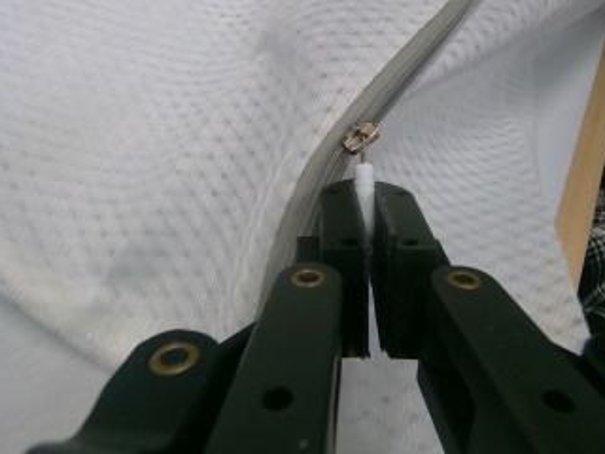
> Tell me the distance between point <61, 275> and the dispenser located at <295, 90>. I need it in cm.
Not in the image
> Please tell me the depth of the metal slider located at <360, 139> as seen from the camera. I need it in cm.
13.1
